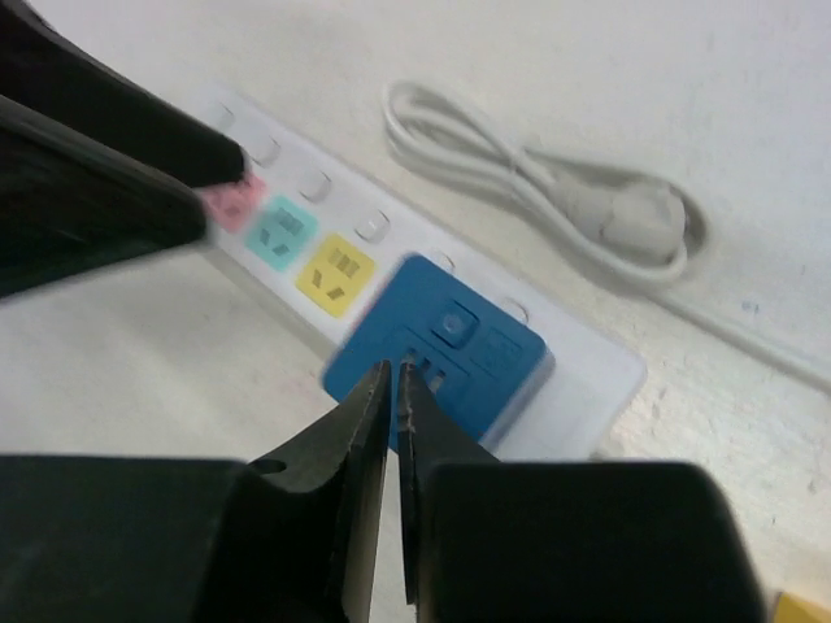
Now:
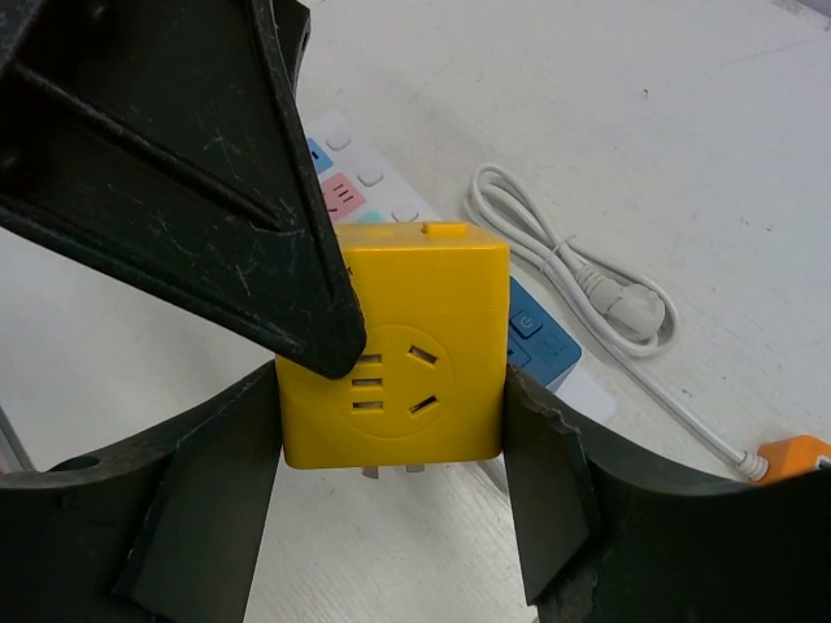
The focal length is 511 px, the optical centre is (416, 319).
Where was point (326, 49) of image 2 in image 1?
[194, 2]
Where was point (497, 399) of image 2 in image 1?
moved
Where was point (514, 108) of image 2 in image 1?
out of view
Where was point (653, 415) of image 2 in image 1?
[707, 353]
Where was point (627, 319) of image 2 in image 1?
[633, 238]
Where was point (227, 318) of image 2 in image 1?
moved
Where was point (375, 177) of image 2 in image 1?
[270, 148]
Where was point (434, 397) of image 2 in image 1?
out of view
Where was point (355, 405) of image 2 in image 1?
out of view
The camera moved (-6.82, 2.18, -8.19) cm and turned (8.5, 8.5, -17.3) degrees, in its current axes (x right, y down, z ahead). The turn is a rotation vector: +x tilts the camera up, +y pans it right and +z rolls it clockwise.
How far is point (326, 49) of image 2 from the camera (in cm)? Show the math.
Match in image 1: (194, 2)
Lens distortion: small
With the camera's turn undone = (194, 2) rotated by (-8.5, -8.5, 17.3) degrees = (217, 23)
Parallax in x = 217 - 326 = -109 px
Pixels from centre = 217 - 416 = -199 px
Depth = (focal length * move right - pixels from centre * move ahead) / parallax = (511 * (-6.82) - (-199) * (-8.19)) / (-109) = (-3485.02 - 1629.81) / (-109) = -5114.83 / (-109) = 46.9 cm
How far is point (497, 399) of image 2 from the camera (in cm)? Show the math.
Match in image 1: it moved, so can't triangulate
Estimated depth ~ 13.1 cm
